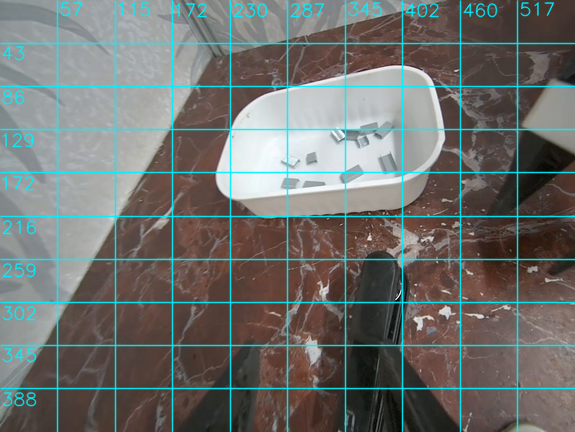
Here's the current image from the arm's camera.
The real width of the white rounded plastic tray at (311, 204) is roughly 165 millimeters.
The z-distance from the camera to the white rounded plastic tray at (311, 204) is 260 millimeters.
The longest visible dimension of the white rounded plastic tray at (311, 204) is 247 millimeters.
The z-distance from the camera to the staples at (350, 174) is 300 millimeters.
